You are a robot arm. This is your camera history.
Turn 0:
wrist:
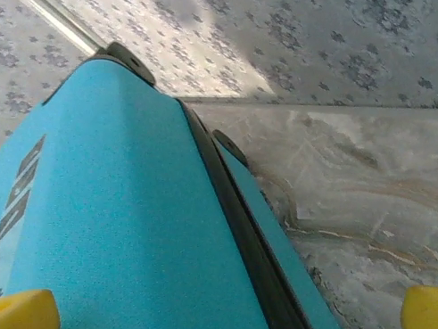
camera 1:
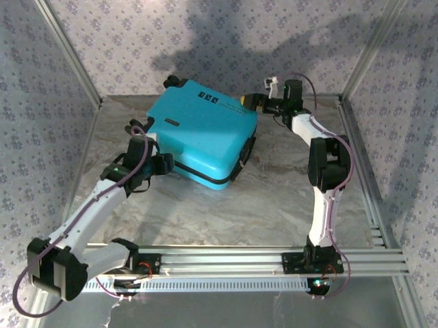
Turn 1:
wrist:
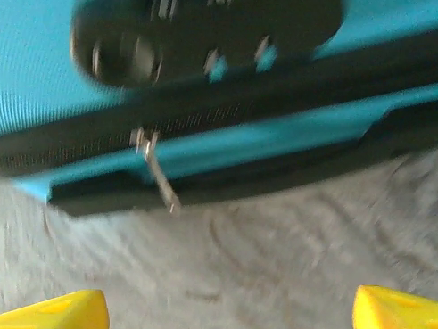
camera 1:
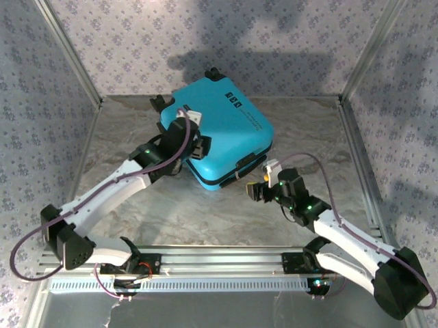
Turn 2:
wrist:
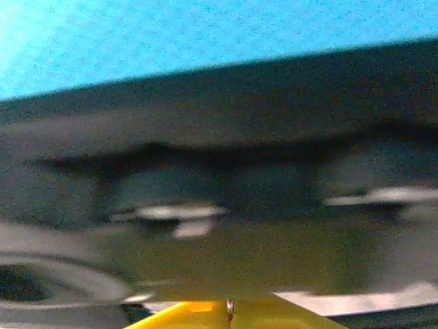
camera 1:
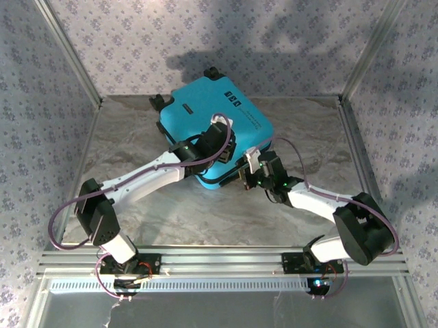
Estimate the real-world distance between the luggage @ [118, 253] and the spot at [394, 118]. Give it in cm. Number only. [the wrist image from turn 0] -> 29.1
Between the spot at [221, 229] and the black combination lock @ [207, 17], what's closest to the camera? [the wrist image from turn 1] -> black combination lock @ [207, 17]
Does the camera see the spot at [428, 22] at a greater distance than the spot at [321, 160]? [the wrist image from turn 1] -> No.
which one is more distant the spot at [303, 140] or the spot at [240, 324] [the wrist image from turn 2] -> spot at [240, 324]
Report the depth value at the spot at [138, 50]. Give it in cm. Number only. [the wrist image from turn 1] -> 10.7
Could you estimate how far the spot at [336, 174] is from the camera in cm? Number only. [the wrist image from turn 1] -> 17.7
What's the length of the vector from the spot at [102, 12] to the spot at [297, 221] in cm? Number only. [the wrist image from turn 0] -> 48.2
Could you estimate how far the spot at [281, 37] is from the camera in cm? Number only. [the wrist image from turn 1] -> 10.6
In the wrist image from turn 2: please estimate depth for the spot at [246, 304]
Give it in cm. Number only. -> 8.0
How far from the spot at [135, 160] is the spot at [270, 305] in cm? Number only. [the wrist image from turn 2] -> 5.0
